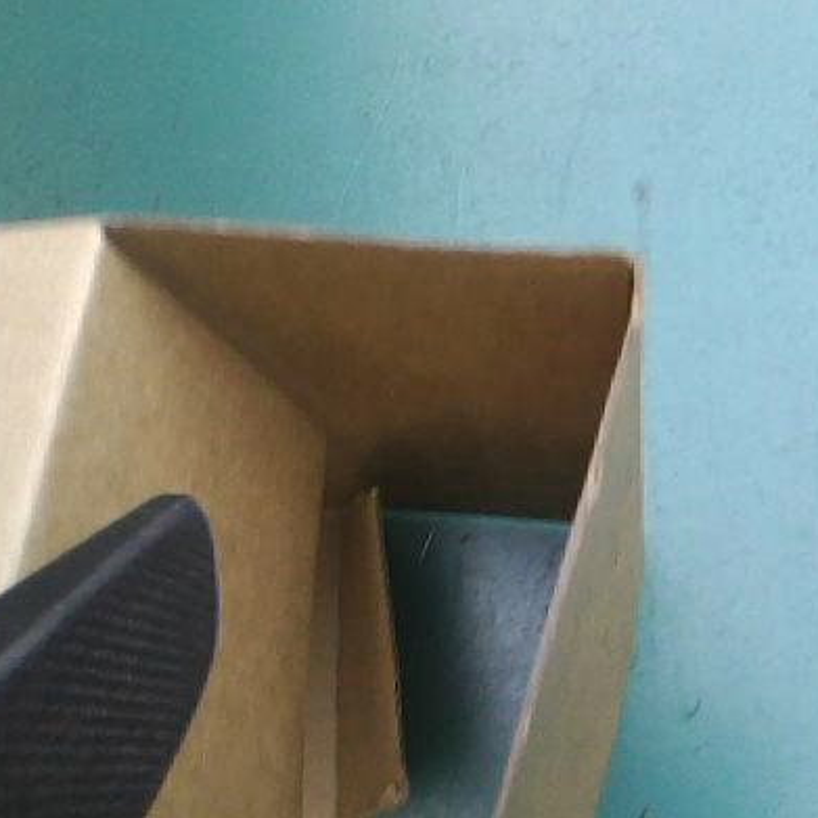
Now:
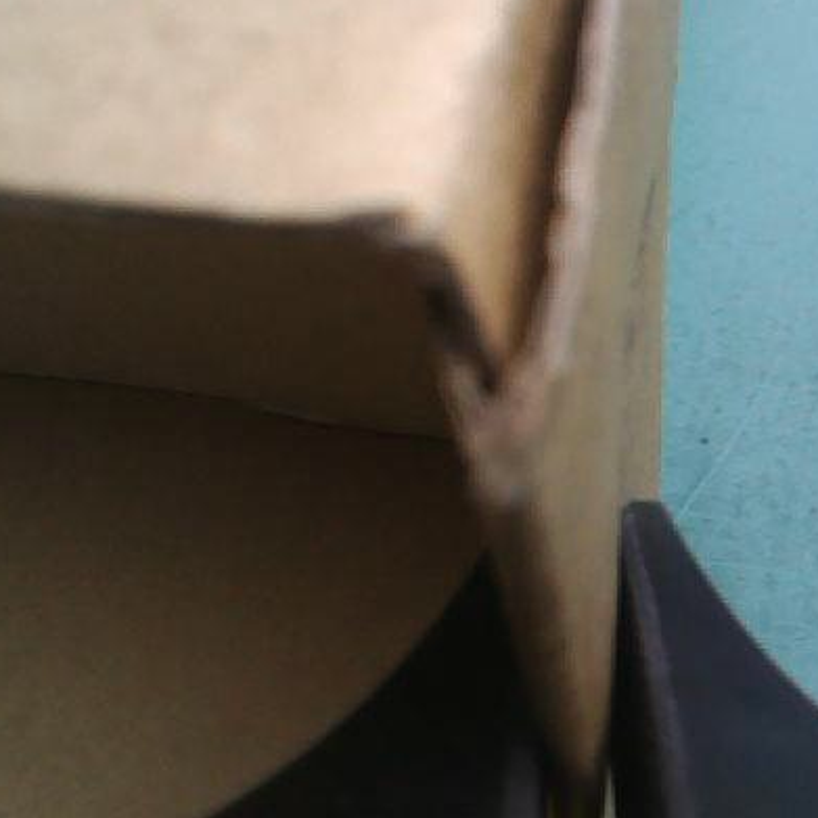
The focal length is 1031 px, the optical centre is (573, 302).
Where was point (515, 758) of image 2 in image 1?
on the gripper
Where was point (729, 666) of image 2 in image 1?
on the gripper
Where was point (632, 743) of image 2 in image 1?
on the gripper
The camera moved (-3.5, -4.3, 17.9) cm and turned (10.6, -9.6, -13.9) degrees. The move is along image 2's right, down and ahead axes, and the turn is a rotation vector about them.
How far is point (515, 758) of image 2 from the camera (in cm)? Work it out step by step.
In image 1: it moves with the camera, so can't triangulate
Depth ≈ 7.0 cm
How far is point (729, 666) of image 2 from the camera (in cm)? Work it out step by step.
In image 1: it moves with the camera, so can't triangulate
Depth ≈ 8.4 cm
